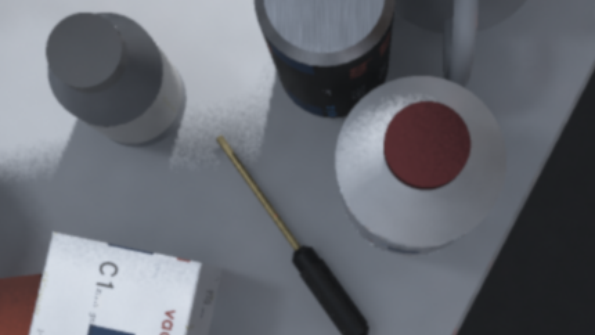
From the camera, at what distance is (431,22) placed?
21.83 inches

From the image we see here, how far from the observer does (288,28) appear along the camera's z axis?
1.434 feet

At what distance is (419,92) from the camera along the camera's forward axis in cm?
44.5

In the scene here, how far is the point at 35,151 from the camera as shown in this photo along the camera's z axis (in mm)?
574

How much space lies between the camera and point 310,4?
0.438 m

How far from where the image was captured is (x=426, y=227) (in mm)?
443
